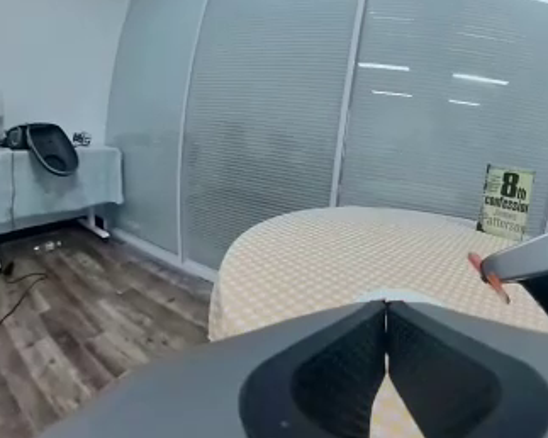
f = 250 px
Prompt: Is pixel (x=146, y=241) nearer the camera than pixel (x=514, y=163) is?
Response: No.

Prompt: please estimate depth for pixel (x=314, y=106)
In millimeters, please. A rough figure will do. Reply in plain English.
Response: Pixel (x=314, y=106) lies at roughly 1231 mm from the camera.

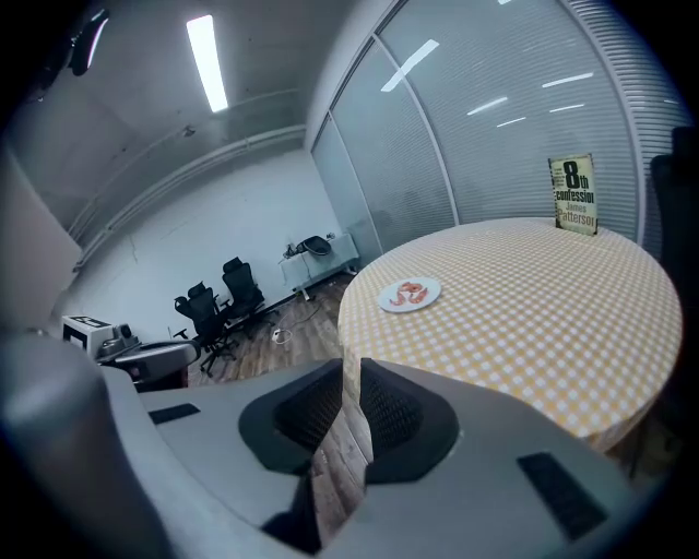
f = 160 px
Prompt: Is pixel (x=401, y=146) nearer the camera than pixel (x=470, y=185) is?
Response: No.

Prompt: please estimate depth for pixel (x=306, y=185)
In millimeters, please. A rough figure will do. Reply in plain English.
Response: Pixel (x=306, y=185) lies at roughly 2701 mm from the camera.

